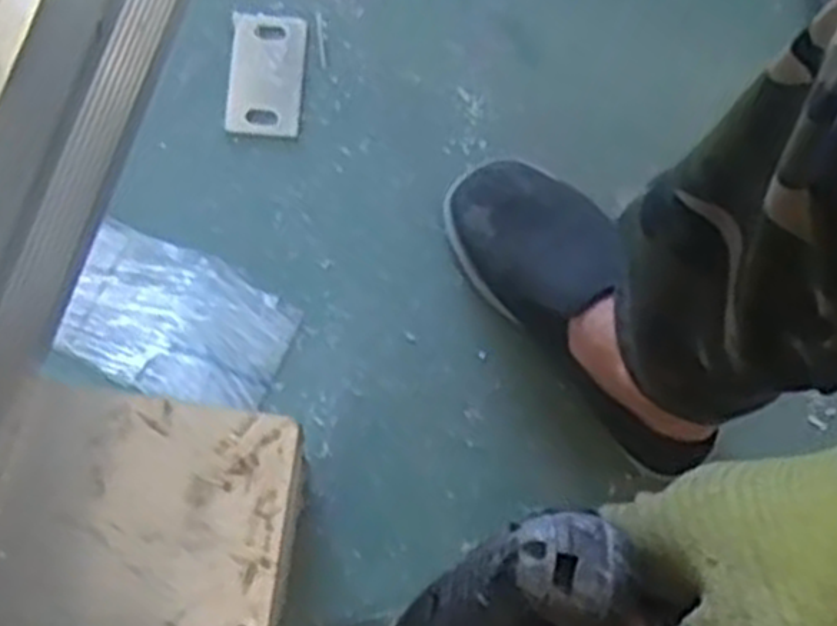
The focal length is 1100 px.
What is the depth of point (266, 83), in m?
0.836
